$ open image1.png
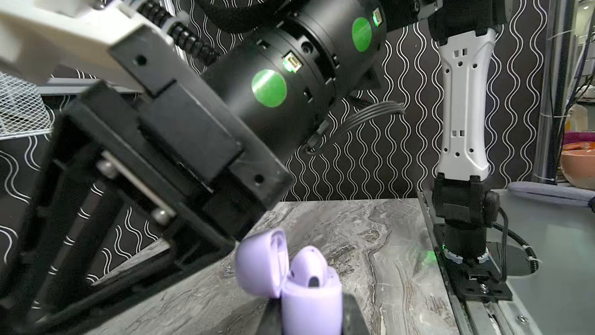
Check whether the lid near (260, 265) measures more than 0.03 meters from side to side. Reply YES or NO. NO
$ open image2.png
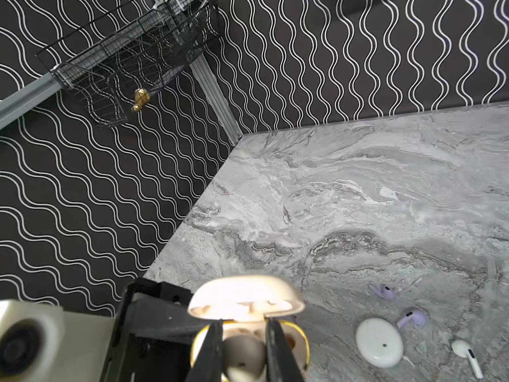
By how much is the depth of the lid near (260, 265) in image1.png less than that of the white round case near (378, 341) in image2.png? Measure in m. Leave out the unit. 0.20
